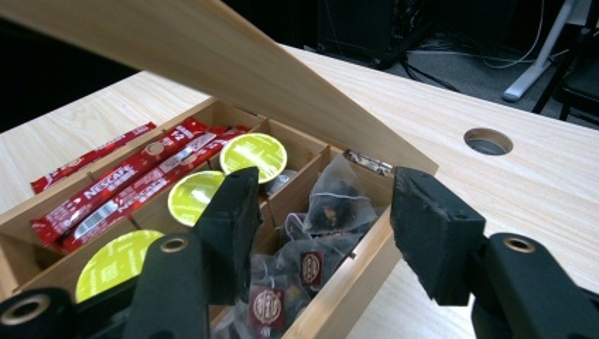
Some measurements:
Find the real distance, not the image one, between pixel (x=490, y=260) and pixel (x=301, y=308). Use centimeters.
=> Approx. 13.1 centimeters
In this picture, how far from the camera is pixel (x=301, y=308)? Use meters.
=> Approx. 0.172 meters
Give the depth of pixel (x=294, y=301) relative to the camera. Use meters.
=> Approx. 0.172 meters
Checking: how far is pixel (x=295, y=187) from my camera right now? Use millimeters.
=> Approx. 228 millimeters
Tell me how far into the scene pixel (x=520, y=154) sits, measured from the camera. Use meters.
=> Approx. 0.328 meters
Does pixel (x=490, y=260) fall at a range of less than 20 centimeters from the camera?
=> Yes
